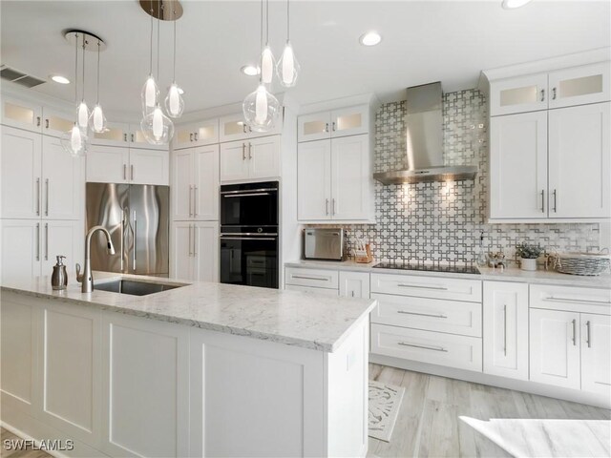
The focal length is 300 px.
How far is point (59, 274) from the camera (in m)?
1.755
